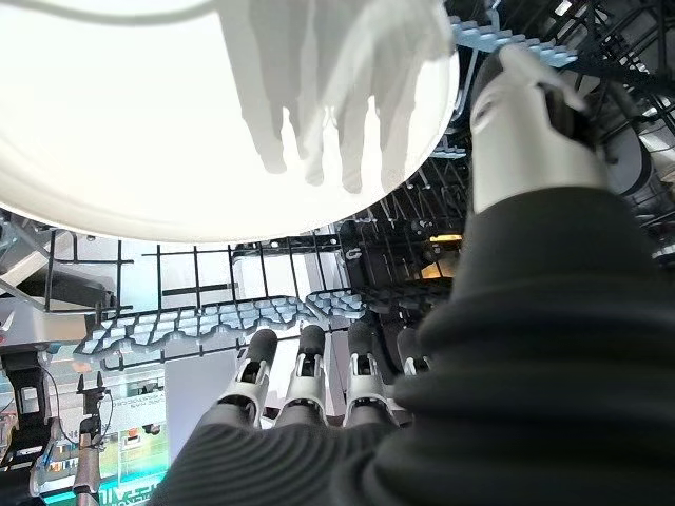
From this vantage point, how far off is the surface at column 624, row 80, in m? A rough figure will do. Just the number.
0.21
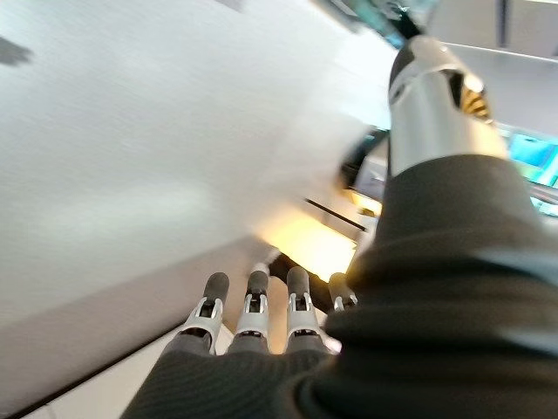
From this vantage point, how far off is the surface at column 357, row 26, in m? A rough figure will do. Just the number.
1.08
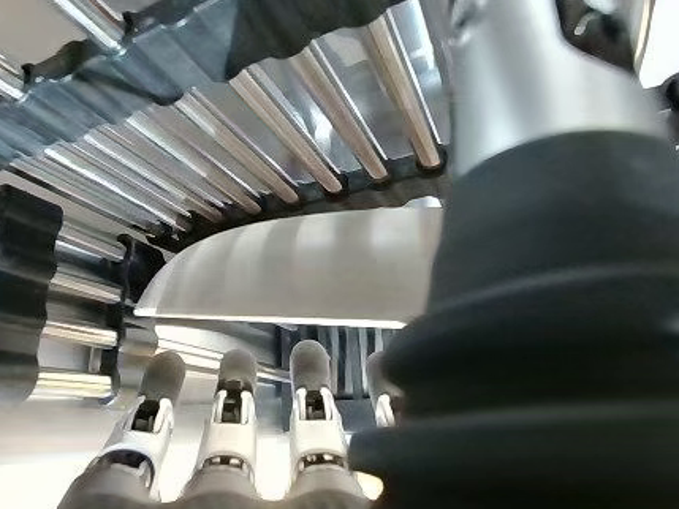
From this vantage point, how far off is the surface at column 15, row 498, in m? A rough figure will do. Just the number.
0.14
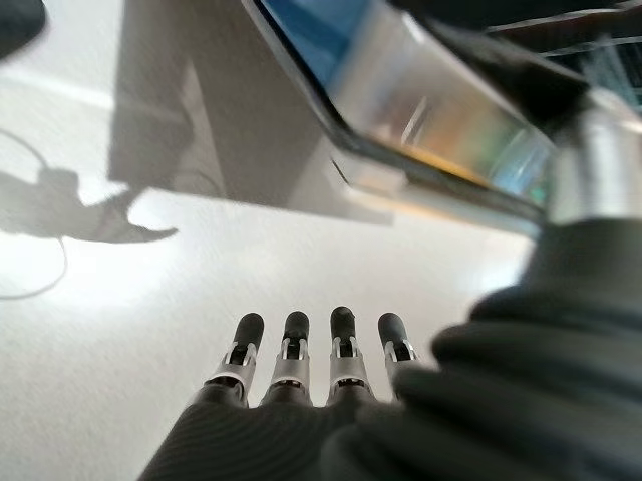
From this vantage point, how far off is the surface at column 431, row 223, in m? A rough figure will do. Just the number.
0.87
